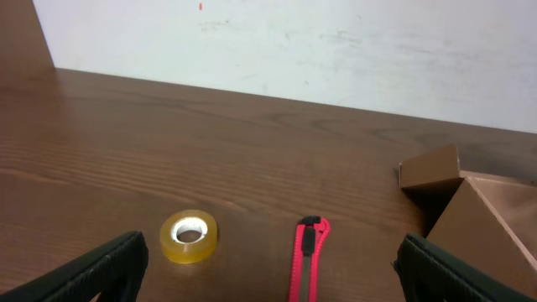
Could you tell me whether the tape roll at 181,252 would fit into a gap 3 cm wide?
Nope.
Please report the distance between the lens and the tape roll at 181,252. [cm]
The tape roll at 181,252 sits about 25.8 cm away.
